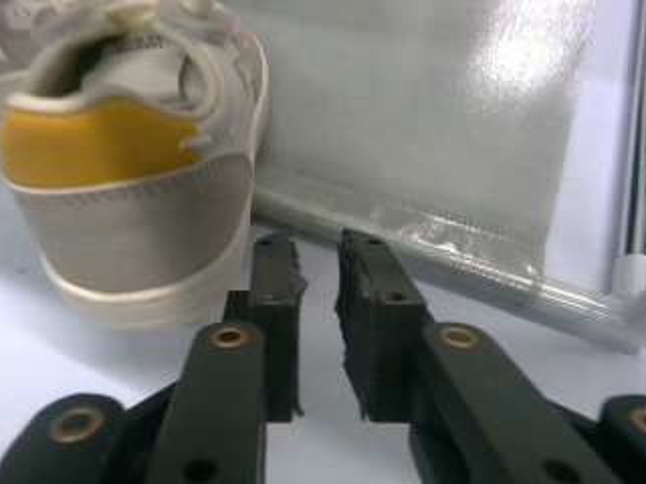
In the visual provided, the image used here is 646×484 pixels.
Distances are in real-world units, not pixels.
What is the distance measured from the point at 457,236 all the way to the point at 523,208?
3.0 cm

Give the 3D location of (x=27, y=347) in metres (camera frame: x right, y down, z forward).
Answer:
(-0.105, 0.038, 0.145)

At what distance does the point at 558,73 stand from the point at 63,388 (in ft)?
0.79

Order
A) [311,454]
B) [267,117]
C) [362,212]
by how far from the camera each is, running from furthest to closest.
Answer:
[267,117], [362,212], [311,454]

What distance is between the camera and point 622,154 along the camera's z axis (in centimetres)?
18.4

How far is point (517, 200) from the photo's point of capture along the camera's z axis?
174 millimetres

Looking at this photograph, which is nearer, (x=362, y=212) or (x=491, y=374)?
(x=491, y=374)

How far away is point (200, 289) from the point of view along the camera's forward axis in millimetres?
105

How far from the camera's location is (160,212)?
0.10 metres

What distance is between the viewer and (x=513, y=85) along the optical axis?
204 millimetres

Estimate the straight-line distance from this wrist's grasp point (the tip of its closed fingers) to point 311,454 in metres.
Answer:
0.06

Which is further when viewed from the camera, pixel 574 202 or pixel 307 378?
pixel 574 202

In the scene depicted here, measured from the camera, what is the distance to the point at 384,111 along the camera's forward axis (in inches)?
7.77

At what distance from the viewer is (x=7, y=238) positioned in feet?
0.55

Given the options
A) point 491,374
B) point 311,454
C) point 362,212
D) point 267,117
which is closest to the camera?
point 491,374

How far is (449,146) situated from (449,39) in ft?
0.23

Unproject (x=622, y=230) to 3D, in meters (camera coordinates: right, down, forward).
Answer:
(0.106, -0.004, 0.166)

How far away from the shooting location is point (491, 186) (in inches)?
6.96

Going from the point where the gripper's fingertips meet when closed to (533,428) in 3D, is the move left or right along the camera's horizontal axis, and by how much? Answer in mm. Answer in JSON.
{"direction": "right", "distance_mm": 27}

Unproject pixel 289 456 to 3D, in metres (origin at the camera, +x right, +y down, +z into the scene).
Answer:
(-0.010, 0.064, 0.129)

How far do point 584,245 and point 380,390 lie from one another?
12.2cm

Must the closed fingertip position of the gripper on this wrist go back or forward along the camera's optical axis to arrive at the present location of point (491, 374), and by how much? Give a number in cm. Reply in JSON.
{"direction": "back", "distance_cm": 4.8}

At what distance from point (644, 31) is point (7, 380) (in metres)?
0.30

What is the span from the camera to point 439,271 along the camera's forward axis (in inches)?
6.18

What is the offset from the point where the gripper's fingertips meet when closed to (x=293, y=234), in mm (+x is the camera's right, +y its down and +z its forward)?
(-9, -9, 56)

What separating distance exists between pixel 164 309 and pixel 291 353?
0.04m

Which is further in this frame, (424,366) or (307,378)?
(307,378)
